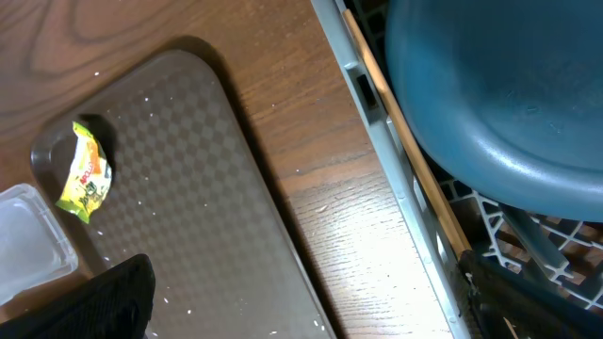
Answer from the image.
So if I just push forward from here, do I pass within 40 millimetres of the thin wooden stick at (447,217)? No.
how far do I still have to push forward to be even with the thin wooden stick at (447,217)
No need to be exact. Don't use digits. Eighty-nine millimetres.
